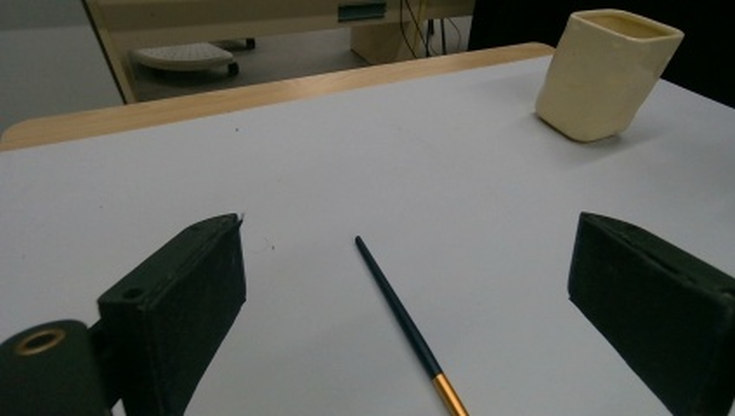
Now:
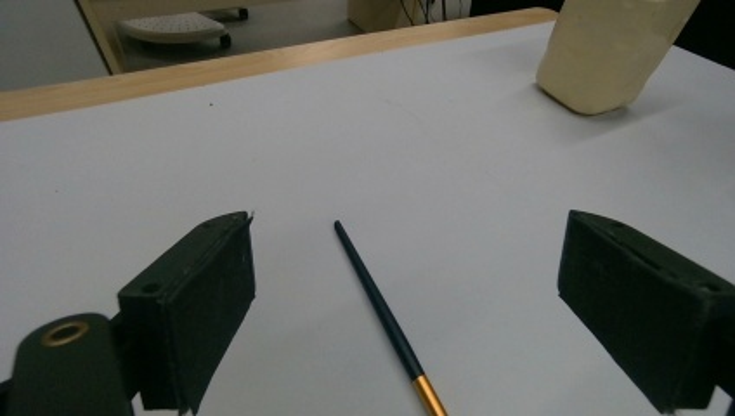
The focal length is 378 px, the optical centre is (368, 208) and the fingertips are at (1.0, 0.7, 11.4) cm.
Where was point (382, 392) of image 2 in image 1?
[404, 390]
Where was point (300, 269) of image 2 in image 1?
[324, 280]
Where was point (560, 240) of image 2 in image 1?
[571, 243]
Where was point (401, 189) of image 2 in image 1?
[414, 209]
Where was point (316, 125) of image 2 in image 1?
[333, 150]
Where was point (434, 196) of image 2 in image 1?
[445, 215]
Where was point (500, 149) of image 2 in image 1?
[504, 173]
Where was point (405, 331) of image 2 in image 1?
[423, 335]
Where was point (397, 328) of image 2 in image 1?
[417, 332]
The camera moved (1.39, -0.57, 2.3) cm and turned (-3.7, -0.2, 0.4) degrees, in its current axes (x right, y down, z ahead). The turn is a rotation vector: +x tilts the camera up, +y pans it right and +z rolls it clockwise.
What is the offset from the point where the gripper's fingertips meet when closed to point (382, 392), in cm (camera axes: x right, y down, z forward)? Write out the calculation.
In image 1: (404, 390)
Lens distortion: small
With the camera's turn undone = (404, 390) rotated by (3.7, 0.2, -0.4) degrees = (405, 361)
Disparity in y = 361 - 392 = -31 px
Pixels from centre = 361 - 208 = 153 px
Depth = (focal length · move down - pixels from centre · move ahead) / disparity = (378 · (-0.57) - 153 · 2.3) / (-31) = (-215.46 - 351.9) / (-31) = -567.36 / (-31) = 18.3 cm
Right of the camera = (x - centre x) · depth / focal length = (382 - 368) · 18.3 / 378 = 0.7 cm
Down from the camera = (y - centre y) · depth / focal length = (392 - 208) · 18.3 / 378 = 8.9 cm
Offset = (right, down, depth) - fingertips = (0.7, 8.9, 18.3) - (1.0, 0.7, 11.4) = (-0.3, 8.2, 6.9) cm
Between the fingers? no
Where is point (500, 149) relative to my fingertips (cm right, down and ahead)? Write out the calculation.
In image 1: (504, 173)
Lens distortion: small
With the camera's turn undone = (504, 173) rotated by (3.7, 0.2, -0.4) degrees = (506, 147)
Disparity in x = 506 - 500 = 6 px, too small to triangulate
Depth ≈ 32.2 cm
Right of the camera = (x - centre x) · depth / focal length = (500 - 368) · 32.2 / 378 = 11.2 cm
Down from the camera = (y - centre y) · depth / focal length = (149 - 208) · 32.2 / 378 = -5.0 cm
Offset = (right, down, depth) - fingertips = (11.2, -5.0, 32.2) - (1.0, 0.7, 11.4) = (10.2, -5.7, 20.8) cm
Between the fingers? no
